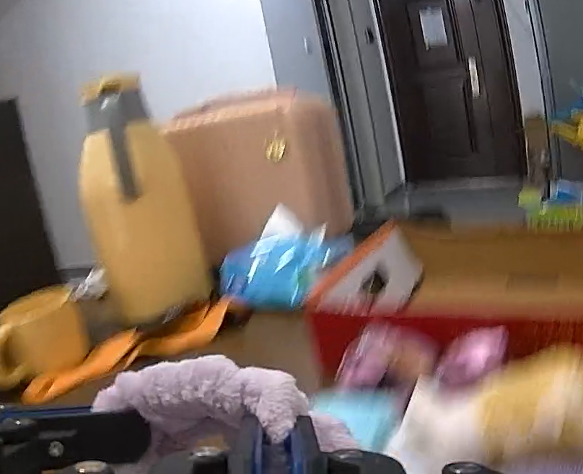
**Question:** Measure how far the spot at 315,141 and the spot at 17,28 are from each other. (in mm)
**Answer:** Somewhere around 3872 mm.

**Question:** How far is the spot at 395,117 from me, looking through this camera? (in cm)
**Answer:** Around 484.8 cm.

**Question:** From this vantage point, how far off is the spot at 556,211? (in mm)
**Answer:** 2616 mm, roughly.

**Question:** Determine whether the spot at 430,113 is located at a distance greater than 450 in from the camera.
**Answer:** No.

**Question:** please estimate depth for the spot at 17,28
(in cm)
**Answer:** Close to 356.0 cm.

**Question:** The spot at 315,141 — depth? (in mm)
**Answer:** The spot at 315,141 sits about 712 mm away.

